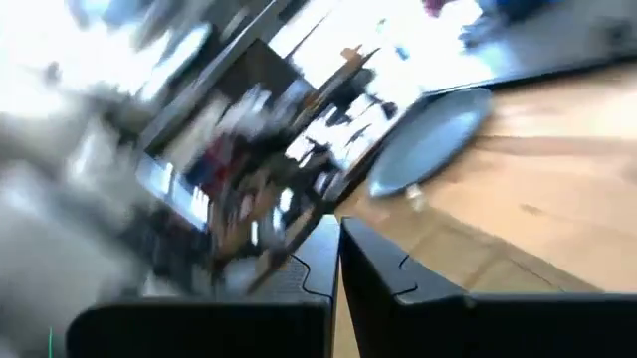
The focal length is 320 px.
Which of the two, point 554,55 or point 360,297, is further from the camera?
point 554,55

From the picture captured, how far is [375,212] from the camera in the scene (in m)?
0.597

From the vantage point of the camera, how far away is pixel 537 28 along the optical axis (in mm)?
567

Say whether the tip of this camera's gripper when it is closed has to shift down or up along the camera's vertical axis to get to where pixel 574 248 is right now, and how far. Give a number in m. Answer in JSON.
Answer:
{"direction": "down", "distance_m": 0.036}

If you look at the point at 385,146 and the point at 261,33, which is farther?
the point at 261,33

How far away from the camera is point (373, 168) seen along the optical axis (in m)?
0.739

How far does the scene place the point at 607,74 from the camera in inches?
13.88

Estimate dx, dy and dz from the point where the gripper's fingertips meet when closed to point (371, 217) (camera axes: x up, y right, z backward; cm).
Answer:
(-5.1, 8.7, -48.6)

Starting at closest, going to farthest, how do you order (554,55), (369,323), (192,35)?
(369,323) → (554,55) → (192,35)

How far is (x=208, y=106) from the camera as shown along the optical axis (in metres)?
1.738

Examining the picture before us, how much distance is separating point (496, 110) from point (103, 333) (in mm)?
555

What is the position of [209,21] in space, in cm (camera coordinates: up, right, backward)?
(86.4, -59.3, -176.0)

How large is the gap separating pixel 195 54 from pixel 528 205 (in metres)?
1.817

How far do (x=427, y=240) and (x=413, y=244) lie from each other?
2.3cm

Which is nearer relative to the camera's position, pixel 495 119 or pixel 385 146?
pixel 495 119

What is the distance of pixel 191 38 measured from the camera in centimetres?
174.7

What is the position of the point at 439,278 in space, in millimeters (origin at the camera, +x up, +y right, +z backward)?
(-20, 24, -65)

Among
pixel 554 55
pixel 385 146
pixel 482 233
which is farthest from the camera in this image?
pixel 385 146

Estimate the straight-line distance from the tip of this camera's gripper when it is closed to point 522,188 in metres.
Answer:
0.311

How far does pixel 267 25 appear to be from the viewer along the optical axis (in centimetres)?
176.5

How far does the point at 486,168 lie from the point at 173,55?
177.9 cm

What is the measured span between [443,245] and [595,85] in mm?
243

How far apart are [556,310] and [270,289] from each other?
0.146 feet

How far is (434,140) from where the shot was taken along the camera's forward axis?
59.6 cm

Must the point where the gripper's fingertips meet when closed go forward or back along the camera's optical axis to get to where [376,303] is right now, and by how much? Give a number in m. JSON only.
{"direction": "back", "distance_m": 0.042}

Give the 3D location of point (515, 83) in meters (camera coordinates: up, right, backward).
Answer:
(0.151, 0.308, -0.503)

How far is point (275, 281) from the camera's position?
0.064m
